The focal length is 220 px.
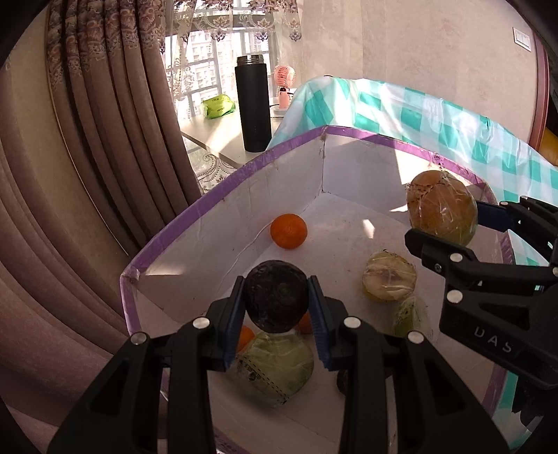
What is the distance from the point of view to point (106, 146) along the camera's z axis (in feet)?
1.47

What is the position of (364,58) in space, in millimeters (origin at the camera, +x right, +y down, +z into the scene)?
(369, -724, 645)

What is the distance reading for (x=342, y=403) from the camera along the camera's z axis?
0.461ft

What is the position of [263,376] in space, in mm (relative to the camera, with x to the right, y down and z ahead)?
(-11, 109, 132)

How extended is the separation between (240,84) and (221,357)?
1.470ft

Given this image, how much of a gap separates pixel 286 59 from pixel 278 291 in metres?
1.29

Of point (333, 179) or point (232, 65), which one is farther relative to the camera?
point (232, 65)

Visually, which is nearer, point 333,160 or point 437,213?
point 437,213

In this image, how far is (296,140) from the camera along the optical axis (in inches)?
9.66

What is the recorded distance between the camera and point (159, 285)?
0.509 feet

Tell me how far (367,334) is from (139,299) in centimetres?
14.8

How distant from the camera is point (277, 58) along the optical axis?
3.189 ft

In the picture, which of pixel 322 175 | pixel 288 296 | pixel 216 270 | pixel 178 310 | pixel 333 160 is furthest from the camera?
pixel 322 175

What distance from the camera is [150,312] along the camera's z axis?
13.5cm

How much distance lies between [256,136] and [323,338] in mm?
435

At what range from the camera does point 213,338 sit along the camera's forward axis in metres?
0.07

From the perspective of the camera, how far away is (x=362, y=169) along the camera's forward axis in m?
0.29

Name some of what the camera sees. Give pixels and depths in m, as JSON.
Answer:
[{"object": "box", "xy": [223, 206], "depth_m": 0.196}, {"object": "dark fruit", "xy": [276, 300], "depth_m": 0.101}]
